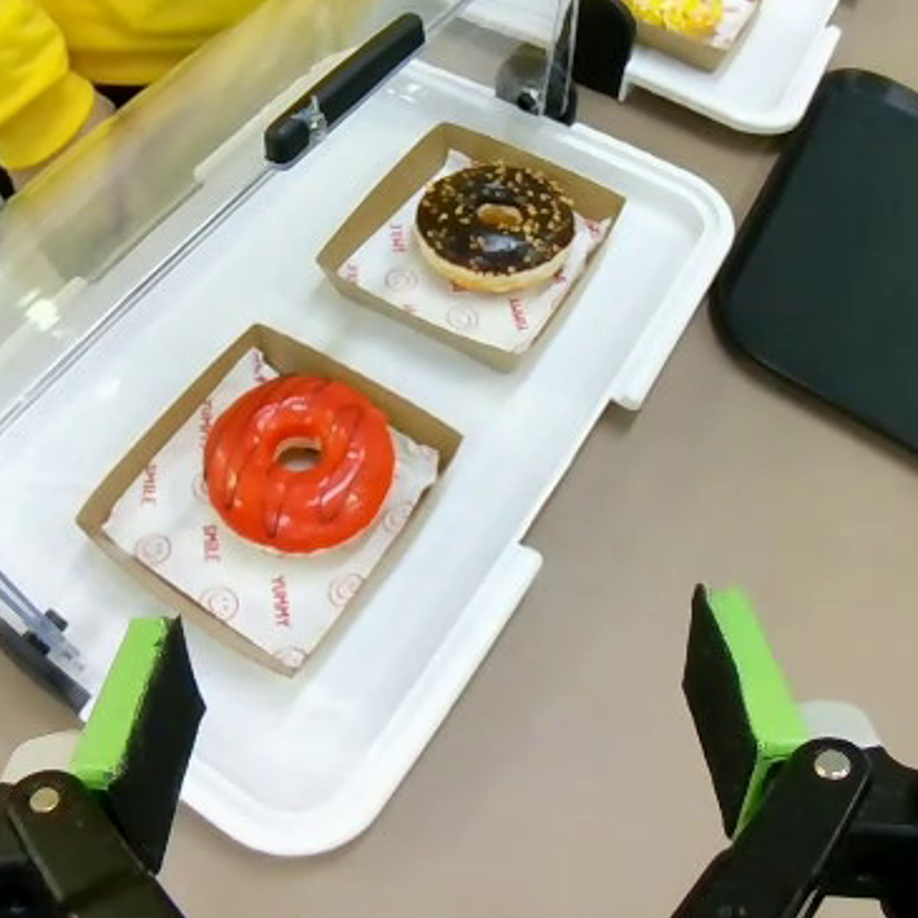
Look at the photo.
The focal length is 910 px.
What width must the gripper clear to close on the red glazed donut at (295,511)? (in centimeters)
8.6 centimeters wide.

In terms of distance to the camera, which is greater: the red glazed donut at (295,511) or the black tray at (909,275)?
The black tray is the more distant one.

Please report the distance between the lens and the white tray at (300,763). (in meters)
0.373 meters or so.

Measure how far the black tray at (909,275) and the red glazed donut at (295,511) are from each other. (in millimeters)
That's roughly 433 millimeters.

